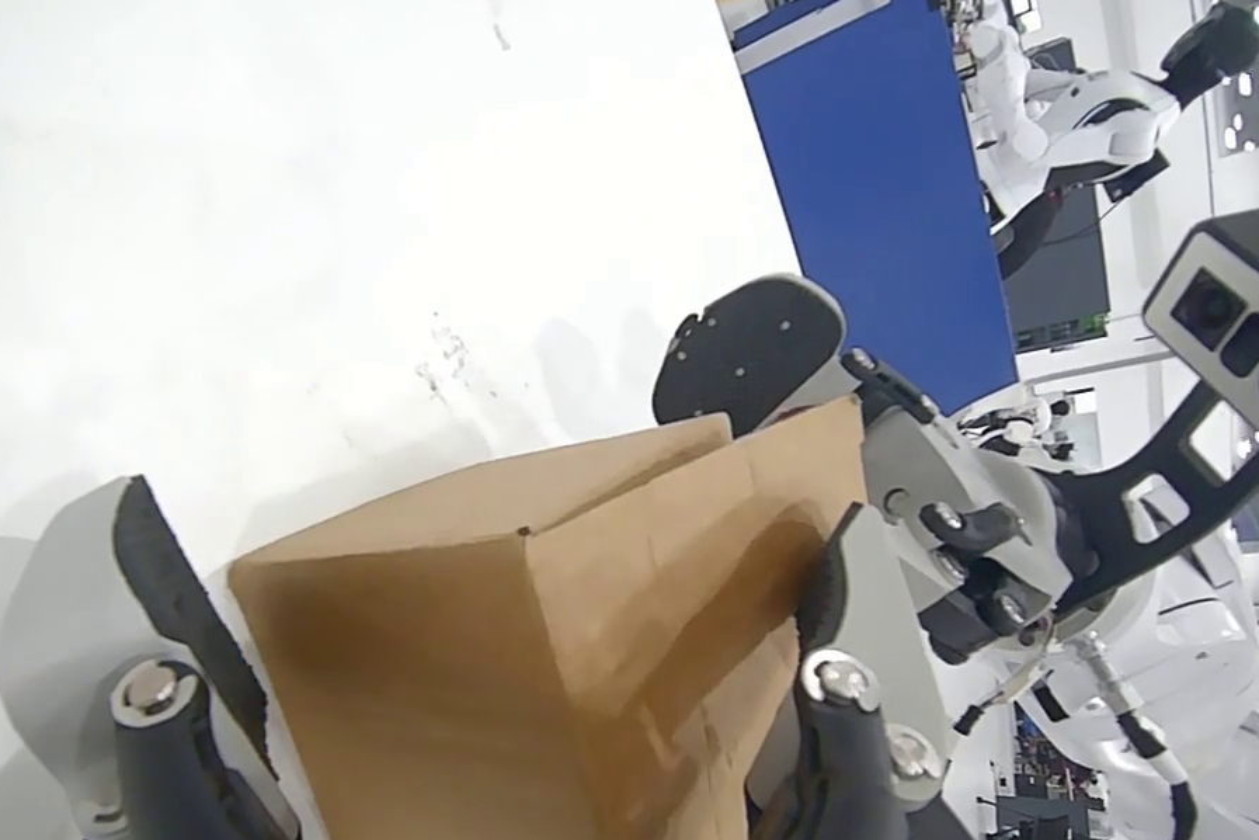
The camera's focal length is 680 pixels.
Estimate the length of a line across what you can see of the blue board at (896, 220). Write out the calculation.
True span ~ 59.1 cm
Edge pixels: (837, 28), (955, 409)
Span in pixels = sqrt((955 - 837)**2 + (409 - 28)**2) = 399 px
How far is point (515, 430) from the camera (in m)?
0.221
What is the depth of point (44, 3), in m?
0.121
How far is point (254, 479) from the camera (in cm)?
14.6
